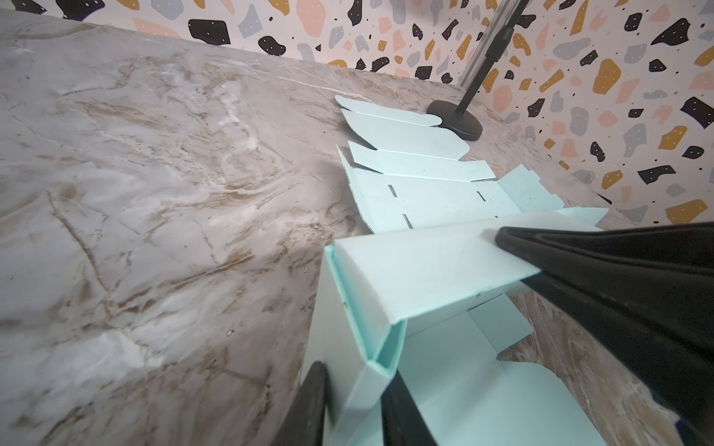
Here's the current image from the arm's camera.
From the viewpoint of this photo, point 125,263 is 159 mm away.
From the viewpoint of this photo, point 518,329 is 222 mm away.
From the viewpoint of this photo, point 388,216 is 262 mm away.
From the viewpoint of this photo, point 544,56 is 603 mm away.
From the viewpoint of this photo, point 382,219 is 255 mm away.
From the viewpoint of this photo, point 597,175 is 563 mm away.
